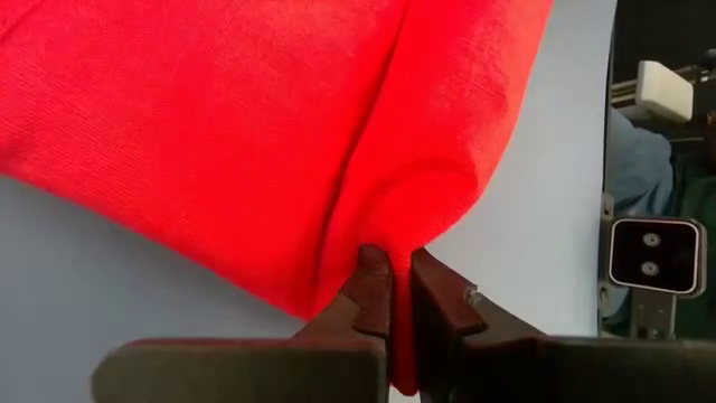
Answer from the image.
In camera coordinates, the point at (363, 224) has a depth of 11.7 centimetres.
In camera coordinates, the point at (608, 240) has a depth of 23.6 centimetres.
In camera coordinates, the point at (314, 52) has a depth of 13.1 centimetres.
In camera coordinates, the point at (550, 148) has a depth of 20.4 centimetres.
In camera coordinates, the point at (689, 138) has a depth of 92.6 centimetres.
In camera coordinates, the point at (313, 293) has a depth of 12.6 centimetres.
